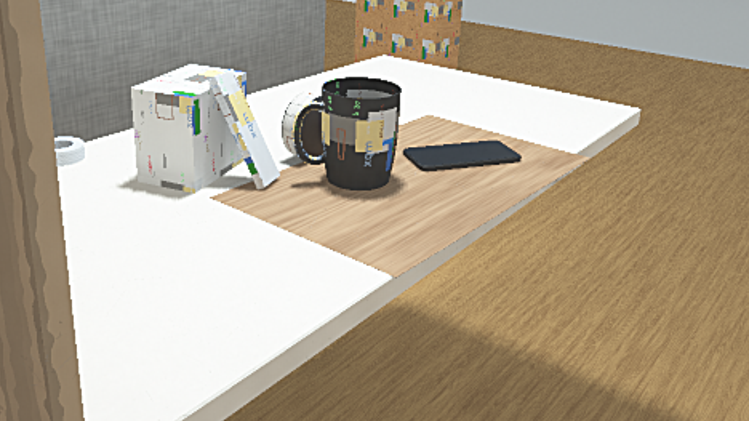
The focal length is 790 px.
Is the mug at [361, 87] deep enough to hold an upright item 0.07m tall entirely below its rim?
yes
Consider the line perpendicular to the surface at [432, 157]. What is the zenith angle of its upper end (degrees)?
1
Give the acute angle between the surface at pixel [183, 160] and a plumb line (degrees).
0
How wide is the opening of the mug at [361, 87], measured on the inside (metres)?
0.09
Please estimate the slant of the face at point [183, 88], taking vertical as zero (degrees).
88
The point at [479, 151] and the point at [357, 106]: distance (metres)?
0.24
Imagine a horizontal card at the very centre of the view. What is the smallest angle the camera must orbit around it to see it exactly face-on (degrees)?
65
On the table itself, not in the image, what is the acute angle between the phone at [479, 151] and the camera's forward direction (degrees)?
68
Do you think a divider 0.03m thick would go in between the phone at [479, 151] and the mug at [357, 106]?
yes
